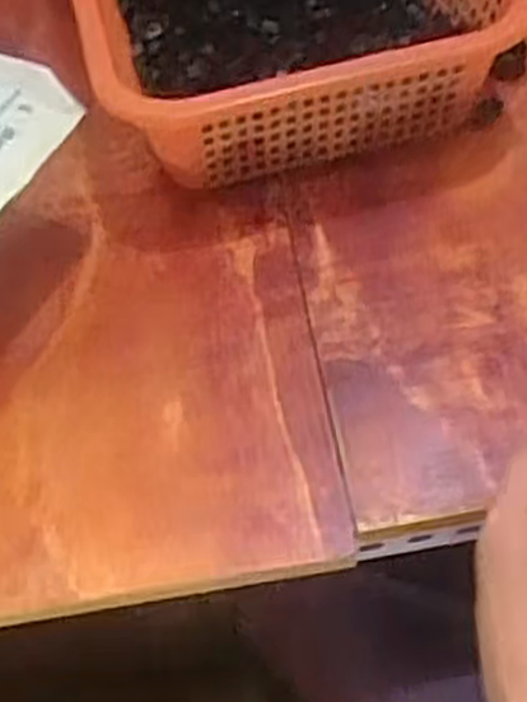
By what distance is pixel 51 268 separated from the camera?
0.579 m

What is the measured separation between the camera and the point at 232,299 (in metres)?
0.555

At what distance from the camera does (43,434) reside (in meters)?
0.514

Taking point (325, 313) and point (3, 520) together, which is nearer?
point (3, 520)

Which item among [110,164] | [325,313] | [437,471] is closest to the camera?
[437,471]

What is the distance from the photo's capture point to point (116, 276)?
22.63 inches

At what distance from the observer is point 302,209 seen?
0.604m

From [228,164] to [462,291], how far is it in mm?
157

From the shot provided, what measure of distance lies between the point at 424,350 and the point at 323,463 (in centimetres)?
8.6

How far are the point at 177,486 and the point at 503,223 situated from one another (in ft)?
0.785

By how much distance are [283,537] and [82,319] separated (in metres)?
0.172

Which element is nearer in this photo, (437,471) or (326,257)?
(437,471)

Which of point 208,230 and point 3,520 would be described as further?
point 208,230

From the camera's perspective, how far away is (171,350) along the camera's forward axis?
541 millimetres

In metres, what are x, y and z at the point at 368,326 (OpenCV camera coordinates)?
(0.057, -0.014, 0.542)

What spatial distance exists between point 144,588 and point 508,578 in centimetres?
19.2

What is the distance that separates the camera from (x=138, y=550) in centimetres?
47.7

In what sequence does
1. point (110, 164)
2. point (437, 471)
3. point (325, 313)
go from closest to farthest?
point (437, 471)
point (325, 313)
point (110, 164)

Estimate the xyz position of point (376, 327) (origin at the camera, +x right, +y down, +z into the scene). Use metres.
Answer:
(0.061, -0.013, 0.540)

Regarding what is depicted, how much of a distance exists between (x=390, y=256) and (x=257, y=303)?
8.3 centimetres

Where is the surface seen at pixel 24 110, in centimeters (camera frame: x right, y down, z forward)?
(-12.5, -12.6, 52.1)

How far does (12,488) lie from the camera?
0.499 metres

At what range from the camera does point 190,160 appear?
58.2 cm
